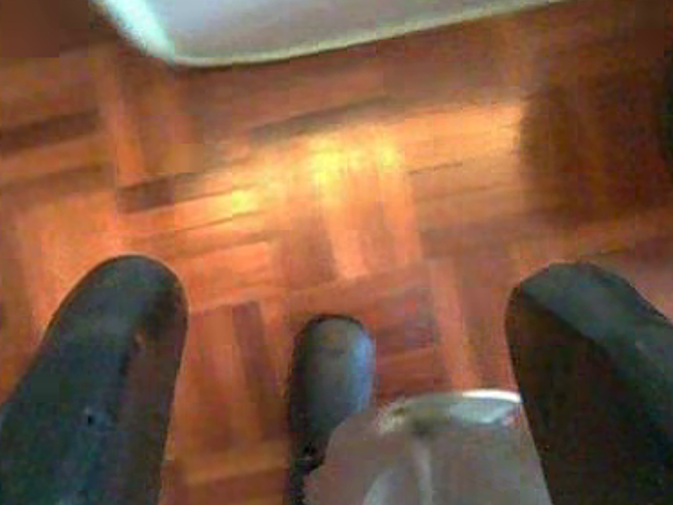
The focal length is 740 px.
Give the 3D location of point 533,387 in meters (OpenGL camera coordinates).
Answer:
(0.026, -0.018, -0.099)

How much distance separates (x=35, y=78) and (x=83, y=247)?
0.15 m

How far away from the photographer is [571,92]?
2.149ft

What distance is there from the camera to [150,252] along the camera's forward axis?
2.090 feet

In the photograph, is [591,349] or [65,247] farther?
[65,247]

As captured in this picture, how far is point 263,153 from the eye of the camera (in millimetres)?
640

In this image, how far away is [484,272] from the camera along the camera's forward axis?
65.7 centimetres

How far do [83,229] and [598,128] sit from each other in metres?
0.46

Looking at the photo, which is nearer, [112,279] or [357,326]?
[112,279]

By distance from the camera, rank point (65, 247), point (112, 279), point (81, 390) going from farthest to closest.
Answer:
point (65, 247) → point (112, 279) → point (81, 390)

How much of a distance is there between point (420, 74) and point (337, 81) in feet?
0.24

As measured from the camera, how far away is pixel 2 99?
62.5 cm

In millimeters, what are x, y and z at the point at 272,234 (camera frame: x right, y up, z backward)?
(-57, 16, -644)

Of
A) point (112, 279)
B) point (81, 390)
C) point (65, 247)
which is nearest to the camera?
point (81, 390)

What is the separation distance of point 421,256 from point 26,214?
350 mm

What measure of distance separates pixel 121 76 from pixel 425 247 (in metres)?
0.31

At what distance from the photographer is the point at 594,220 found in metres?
0.66

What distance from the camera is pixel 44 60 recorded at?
62.6 cm

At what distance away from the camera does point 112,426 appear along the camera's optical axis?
64 mm

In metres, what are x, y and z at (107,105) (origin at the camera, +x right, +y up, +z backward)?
(-0.201, 0.129, -0.631)

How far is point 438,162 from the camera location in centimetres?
65.2

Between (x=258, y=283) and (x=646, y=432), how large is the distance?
1.913 feet
